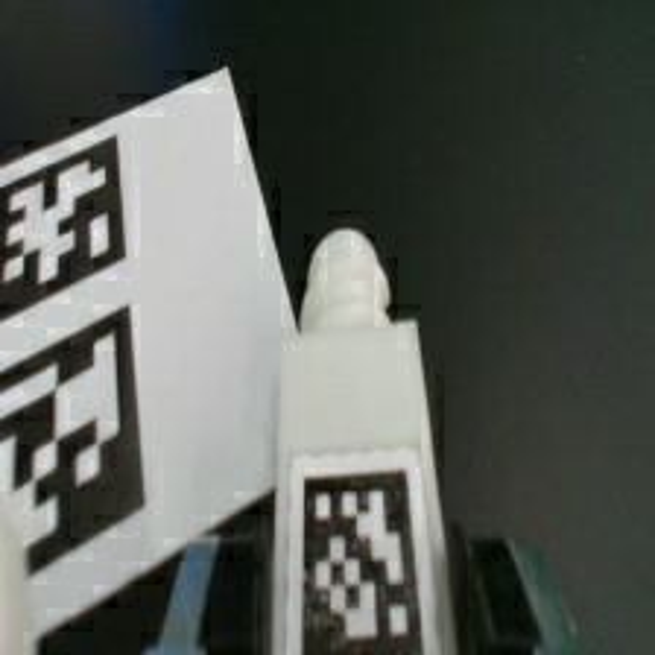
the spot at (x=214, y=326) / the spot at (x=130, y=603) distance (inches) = 2.1
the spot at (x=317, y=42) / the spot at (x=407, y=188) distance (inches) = 2.9
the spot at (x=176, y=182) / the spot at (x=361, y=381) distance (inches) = 4.8
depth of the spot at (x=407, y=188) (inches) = 6.8
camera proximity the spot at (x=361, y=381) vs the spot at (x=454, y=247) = spot at (x=361, y=381)
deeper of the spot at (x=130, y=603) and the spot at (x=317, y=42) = spot at (x=317, y=42)
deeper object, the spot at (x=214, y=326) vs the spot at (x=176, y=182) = spot at (x=176, y=182)
